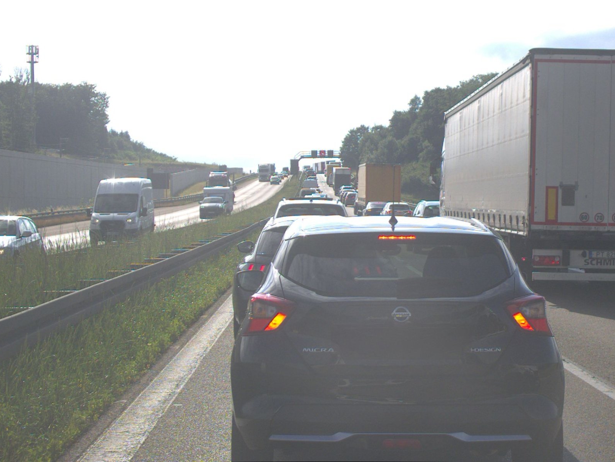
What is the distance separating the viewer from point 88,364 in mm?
10348

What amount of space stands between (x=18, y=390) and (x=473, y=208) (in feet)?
75.5

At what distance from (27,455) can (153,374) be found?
15.0 ft

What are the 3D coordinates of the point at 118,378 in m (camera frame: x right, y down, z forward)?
(-1.55, 1.20, 10.85)

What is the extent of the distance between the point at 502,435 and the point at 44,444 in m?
3.18

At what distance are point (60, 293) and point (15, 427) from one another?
11.8 ft

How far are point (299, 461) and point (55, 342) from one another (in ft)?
14.3

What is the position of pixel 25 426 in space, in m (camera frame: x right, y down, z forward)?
(-1.68, 1.15, 7.87)

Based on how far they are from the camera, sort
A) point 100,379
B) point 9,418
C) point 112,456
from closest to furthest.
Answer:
point 9,418 → point 112,456 → point 100,379

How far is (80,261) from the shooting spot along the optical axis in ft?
49.1

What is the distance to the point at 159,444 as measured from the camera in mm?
8452

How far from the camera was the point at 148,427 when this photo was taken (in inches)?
361

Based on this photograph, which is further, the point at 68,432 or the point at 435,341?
the point at 68,432

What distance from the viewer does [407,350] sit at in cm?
647

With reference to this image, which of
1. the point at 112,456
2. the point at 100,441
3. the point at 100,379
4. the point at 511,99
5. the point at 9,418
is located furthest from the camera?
the point at 511,99

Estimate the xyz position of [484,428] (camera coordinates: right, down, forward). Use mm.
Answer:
(879, 970, 6514)

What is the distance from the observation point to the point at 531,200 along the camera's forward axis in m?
21.6

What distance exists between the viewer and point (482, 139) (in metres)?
28.8

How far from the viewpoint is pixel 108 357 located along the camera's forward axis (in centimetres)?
1124

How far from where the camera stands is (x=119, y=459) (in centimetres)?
802

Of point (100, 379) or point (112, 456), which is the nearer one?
point (112, 456)

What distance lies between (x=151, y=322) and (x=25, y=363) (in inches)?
169
